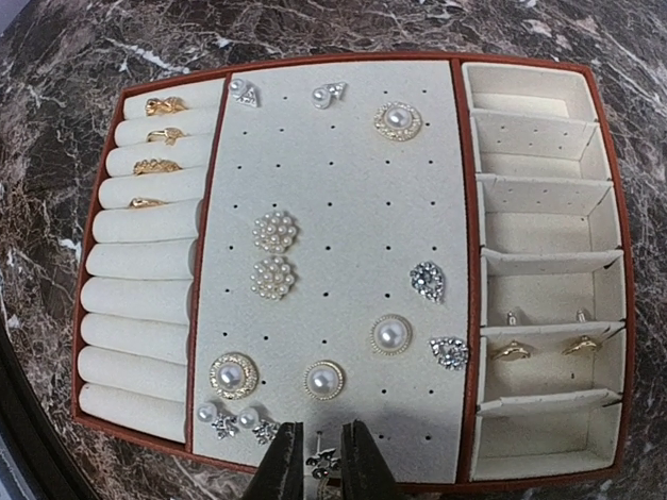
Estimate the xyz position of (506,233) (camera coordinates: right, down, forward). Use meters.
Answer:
(0.064, -0.006, 0.124)

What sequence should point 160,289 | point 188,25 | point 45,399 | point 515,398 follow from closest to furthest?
point 515,398 < point 160,289 < point 45,399 < point 188,25

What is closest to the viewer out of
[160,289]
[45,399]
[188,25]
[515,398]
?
[515,398]

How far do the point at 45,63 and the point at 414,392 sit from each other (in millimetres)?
342

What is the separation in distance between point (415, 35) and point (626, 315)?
150mm

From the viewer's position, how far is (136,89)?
0.144m

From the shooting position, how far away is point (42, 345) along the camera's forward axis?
0.494ft

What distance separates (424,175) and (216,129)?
80 mm

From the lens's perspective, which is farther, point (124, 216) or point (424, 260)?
point (124, 216)

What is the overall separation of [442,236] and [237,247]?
0.066m

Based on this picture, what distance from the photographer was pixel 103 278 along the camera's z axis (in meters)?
0.127

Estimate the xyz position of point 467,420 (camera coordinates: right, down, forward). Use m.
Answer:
(0.041, 0.051, 0.096)

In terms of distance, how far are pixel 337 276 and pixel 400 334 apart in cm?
2.6

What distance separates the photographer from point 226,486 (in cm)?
12.4

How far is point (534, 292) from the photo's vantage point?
119 mm

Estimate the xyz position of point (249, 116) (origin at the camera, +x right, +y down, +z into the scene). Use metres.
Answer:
(-0.031, -0.050, 0.129)

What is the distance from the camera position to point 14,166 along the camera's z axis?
0.606 feet

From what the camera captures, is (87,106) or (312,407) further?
(87,106)

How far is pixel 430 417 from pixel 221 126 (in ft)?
0.412

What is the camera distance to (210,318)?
4.50 inches

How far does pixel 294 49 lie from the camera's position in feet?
0.528

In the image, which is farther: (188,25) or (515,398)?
(188,25)

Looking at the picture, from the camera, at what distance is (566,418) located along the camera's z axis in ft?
0.352
